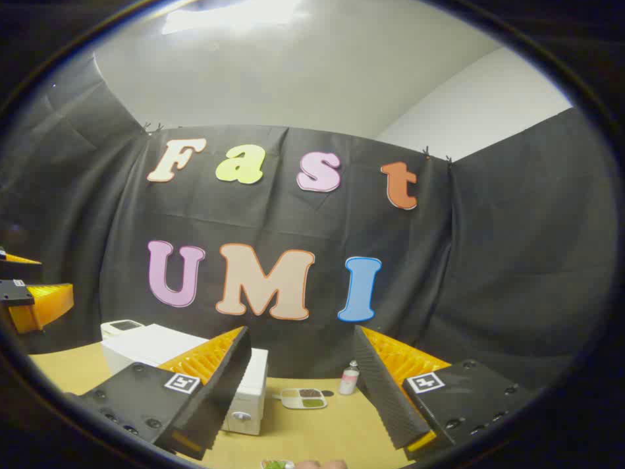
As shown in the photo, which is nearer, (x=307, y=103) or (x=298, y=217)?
(x=298, y=217)

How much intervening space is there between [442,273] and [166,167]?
1.437m

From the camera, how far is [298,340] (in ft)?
2.376

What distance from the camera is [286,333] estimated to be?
0.723m

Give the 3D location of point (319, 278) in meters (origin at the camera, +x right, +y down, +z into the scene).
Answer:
(0.026, 0.191, 0.791)

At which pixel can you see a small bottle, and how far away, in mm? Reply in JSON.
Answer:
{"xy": [349, 379], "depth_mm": 586}

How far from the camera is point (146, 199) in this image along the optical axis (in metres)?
0.729

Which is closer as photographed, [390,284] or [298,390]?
[298,390]

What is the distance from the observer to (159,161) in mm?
781

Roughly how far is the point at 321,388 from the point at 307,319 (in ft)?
1.158

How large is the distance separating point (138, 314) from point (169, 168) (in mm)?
787

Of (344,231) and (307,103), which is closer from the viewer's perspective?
(344,231)

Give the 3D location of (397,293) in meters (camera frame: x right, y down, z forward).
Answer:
(0.364, 0.282, 0.812)

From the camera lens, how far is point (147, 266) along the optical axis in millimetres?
678

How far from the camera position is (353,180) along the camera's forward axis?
2.985 feet

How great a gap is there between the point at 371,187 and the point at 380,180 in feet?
0.242

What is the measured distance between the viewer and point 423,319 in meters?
0.810

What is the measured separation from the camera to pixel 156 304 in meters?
0.655

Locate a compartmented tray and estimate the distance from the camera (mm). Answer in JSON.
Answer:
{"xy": [303, 398], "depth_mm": 535}
